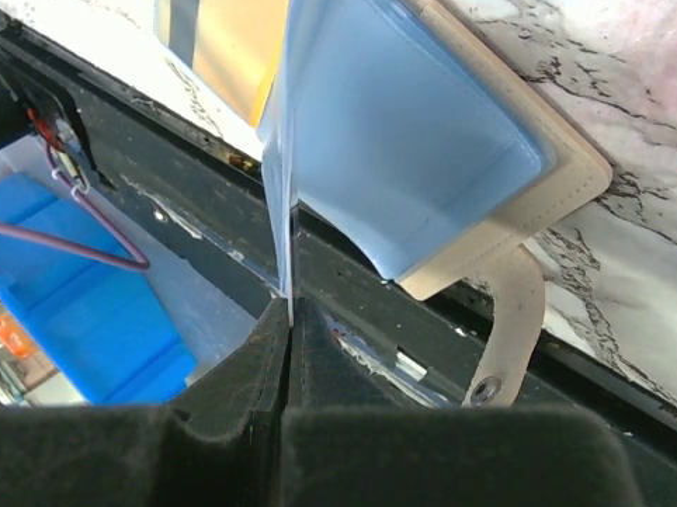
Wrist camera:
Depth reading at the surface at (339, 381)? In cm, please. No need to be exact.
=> 9 cm
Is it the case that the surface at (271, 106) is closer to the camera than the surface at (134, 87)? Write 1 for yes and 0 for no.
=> 1
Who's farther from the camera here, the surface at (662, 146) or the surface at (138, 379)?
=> the surface at (138, 379)
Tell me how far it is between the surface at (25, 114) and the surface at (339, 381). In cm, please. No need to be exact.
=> 43 cm
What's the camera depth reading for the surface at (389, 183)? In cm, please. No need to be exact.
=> 17 cm
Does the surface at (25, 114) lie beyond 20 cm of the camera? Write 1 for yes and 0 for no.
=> 1
